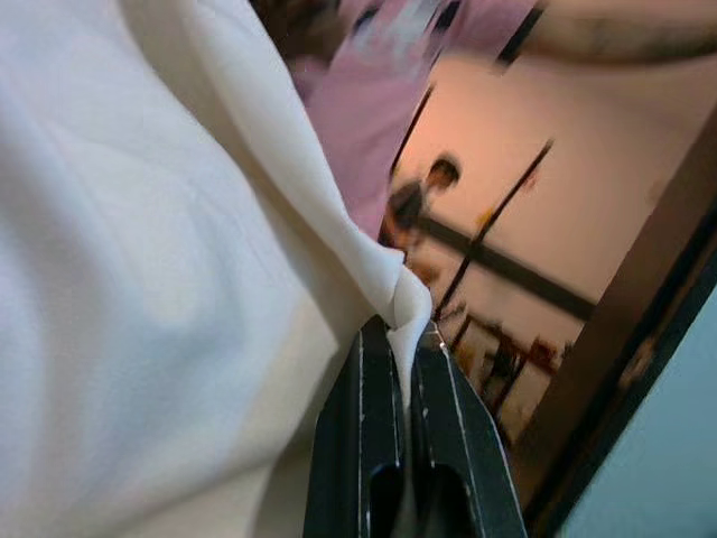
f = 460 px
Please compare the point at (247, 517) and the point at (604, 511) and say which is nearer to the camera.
the point at (247, 517)

